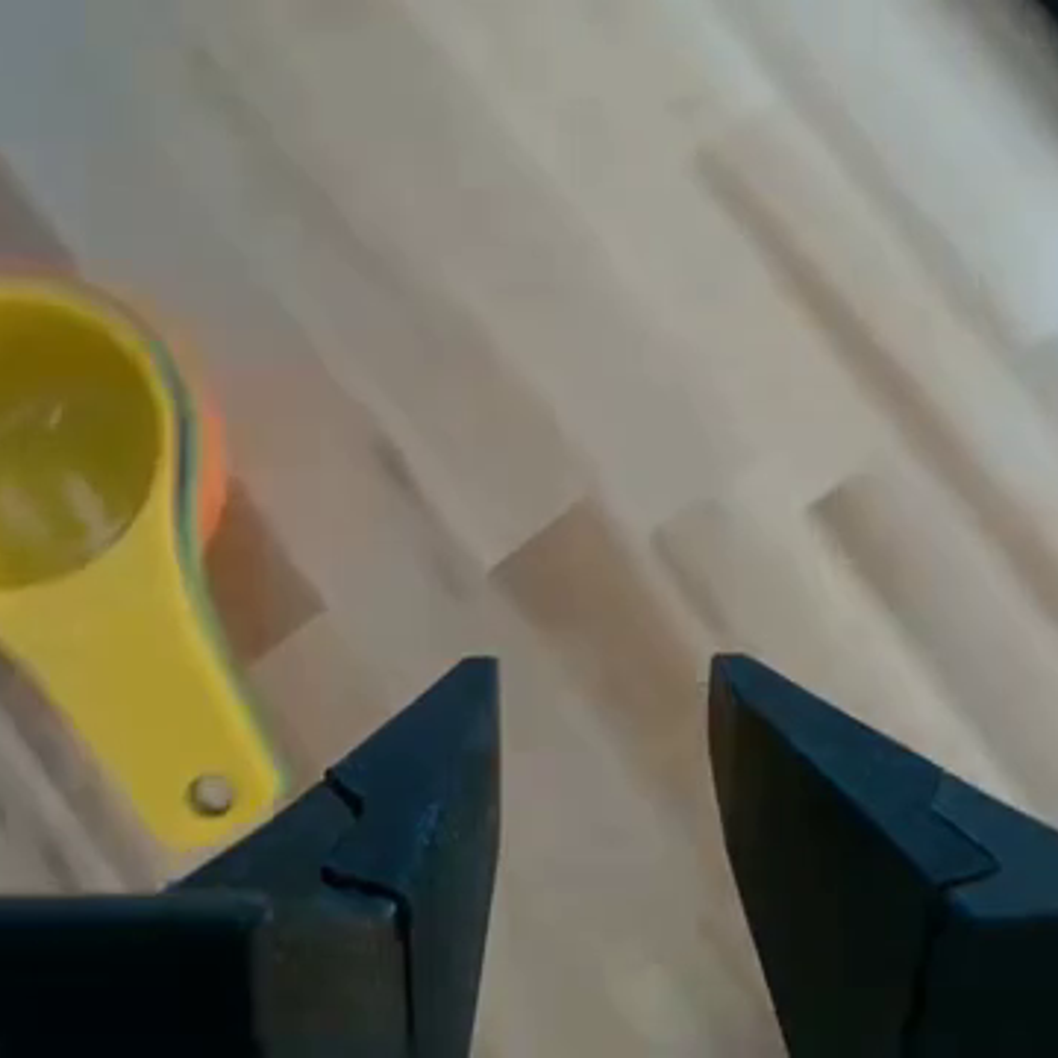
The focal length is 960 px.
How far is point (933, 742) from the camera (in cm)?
29.4
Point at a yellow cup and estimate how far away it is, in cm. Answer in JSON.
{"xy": [16, 459], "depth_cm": 24.4}
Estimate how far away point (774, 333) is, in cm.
30.7
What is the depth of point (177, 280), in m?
0.29
